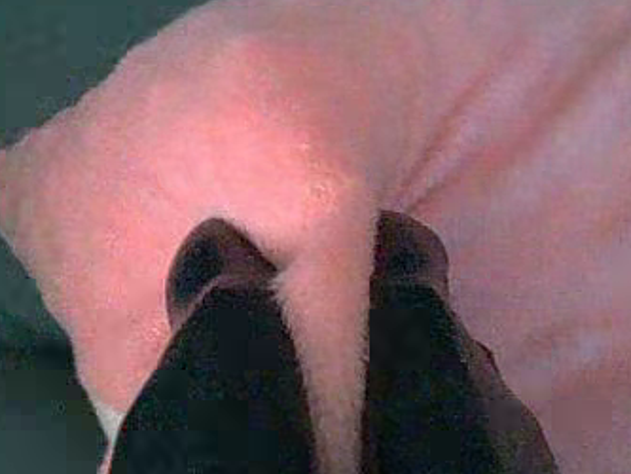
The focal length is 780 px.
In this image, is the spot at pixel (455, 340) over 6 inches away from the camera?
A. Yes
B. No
B. No

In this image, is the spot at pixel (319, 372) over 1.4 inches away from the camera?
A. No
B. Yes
B. Yes

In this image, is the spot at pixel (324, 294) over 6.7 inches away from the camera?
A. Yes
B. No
B. No

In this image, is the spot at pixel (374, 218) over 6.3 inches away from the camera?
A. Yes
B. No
B. No

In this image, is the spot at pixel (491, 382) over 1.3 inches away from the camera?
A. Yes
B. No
A. Yes

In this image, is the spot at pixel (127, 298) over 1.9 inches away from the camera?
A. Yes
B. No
A. Yes

